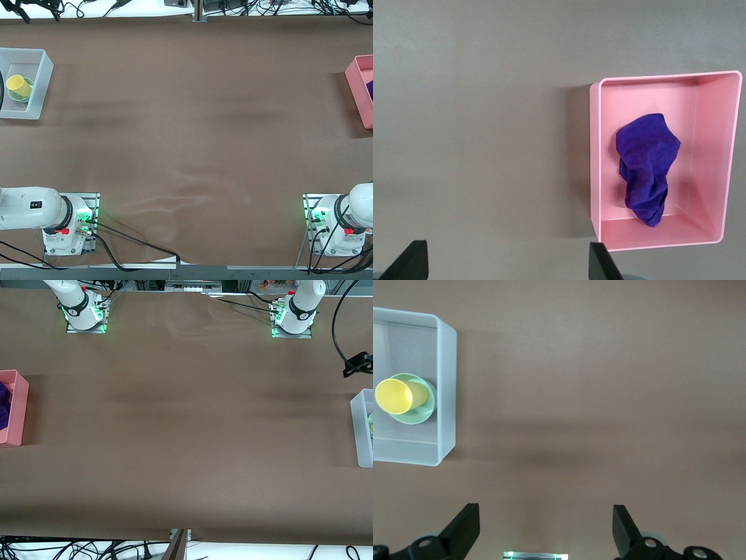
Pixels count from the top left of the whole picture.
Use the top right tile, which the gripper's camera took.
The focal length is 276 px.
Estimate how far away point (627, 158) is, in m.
0.546
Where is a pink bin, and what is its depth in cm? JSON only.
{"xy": [595, 161], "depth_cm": 52.3}
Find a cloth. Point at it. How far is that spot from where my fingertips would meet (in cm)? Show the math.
Where the fingertips would meet: at (511, 248), depth ≈ 16.4 cm
Cloth: at (646, 165), depth ≈ 52.4 cm
Ahead = object depth - fingertip depth = 52.4 - 16.4 = 36.0 cm
Right of the fingertips ≈ 23.5 cm
Down from the fingertips ≈ -2.6 cm
Straight-line distance = sqrt(ahead^2 + right^2 + down^2) = sqrt(36.0^2 + 23.5^2 + (-2.6)^2) = 43.1 cm
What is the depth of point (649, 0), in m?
0.513
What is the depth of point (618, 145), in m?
0.556
